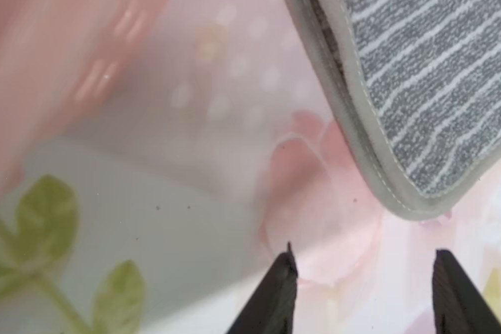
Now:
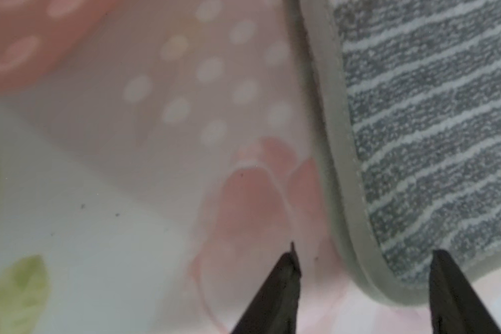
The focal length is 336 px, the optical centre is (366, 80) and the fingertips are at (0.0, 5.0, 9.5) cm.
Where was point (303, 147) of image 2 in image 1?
[326, 112]
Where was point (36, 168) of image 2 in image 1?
[109, 185]
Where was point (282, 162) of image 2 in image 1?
[313, 128]
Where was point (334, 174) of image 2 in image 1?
[360, 124]
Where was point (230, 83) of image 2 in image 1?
[257, 73]
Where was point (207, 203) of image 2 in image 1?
[260, 177]
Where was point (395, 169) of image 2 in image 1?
[403, 109]
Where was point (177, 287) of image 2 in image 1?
[250, 254]
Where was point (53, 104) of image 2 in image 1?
[112, 126]
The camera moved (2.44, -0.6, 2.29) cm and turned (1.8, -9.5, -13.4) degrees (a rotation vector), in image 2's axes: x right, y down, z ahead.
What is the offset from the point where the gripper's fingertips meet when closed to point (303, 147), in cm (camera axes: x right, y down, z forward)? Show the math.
Match in image 1: (326, 112)
Lens distortion: small
With the camera's turn undone = (326, 112) rotated by (-1.8, 9.5, 13.4) degrees = (374, 119)
Shift in x = 374 - 303 = 71 px
Pixels from centre = 374 - 366 = 8 px
Depth = (focal length * move right - pixels from centre * move ahead) / shift = (336 * 2.44 - 8 * 2.29) / 71 = (819.84 - 18.32) / 71 = 801.52 / 71 = 11.3 cm
Right of the camera ≈ -2.1 cm
Down from the camera ≈ 2.1 cm
From the fingertips = (right, down, depth) - fingertips = (-2.1, 2.1, 11.3) - (0.0, 5.0, 9.5) = (-2.1, -2.9, 1.8) cm
Would the fingertips close on that exact spot? no
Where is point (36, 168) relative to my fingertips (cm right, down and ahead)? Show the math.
Match in image 1: (109, 185)
Lens distortion: small
With the camera's turn undone = (109, 185) rotated by (-1.8, 9.5, 13.4) degrees = (170, 134)
Shift in x = 170 - 36 = 134 px
Pixels from centre = 170 - 366 = -196 px
Depth = (focal length * move right - pixels from centre * move ahead) / shift = (336 * 2.44 - (-196) * 2.29) / 134 = (819.84 - (-448.84)) / 134 = 1268.68 / 134 = 9.5 cm
Right of the camera ≈ -9.3 cm
Down from the camera ≈ 2.3 cm
From the fingertips = (right, down, depth) - fingertips = (-9.3, 2.3, 9.5) - (0.0, 5.0, 9.5) = (-9.3, -2.7, 0.0) cm
Would the fingertips close on that exact spot? no
